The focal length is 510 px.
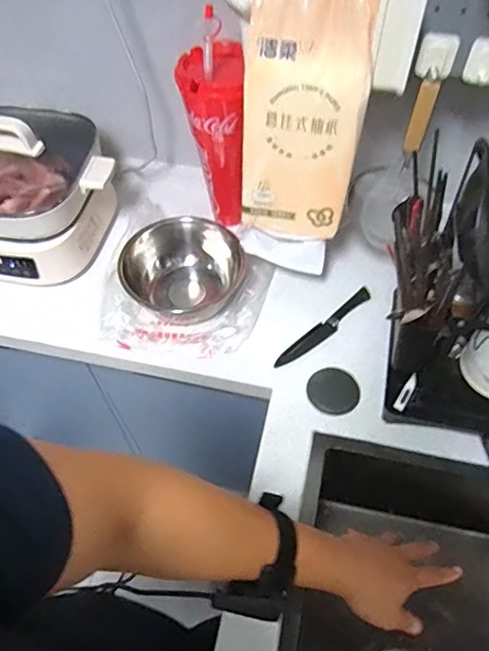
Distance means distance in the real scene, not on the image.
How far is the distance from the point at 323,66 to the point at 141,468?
0.519 metres

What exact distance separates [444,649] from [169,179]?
101.7cm

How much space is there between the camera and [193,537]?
0.386 metres

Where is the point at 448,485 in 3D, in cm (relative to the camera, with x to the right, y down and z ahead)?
(34.8, 27.2, 85.0)

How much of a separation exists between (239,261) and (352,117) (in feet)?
1.001

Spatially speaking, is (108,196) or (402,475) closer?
(402,475)

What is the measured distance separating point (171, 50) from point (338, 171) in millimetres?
401

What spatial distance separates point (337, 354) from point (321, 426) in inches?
5.10

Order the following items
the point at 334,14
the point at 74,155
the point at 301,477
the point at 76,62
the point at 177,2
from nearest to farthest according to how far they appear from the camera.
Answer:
the point at 334,14, the point at 301,477, the point at 177,2, the point at 74,155, the point at 76,62

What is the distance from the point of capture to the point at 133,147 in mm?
1179

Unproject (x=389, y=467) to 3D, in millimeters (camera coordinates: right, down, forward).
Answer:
(250, 246, 866)

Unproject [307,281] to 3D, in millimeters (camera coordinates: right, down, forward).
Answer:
(117, -81, 933)

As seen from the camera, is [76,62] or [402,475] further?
[76,62]

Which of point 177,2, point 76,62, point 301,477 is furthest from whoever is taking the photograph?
point 76,62

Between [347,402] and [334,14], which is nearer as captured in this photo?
[334,14]

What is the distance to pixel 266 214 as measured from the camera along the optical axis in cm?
79.9

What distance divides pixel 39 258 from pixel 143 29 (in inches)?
16.67

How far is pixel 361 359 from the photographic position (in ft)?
2.698

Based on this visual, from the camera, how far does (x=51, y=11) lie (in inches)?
39.65

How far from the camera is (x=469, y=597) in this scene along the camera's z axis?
83.7 cm

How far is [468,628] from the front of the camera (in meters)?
0.808

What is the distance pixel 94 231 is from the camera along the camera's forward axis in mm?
964

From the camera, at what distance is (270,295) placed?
35.92 inches
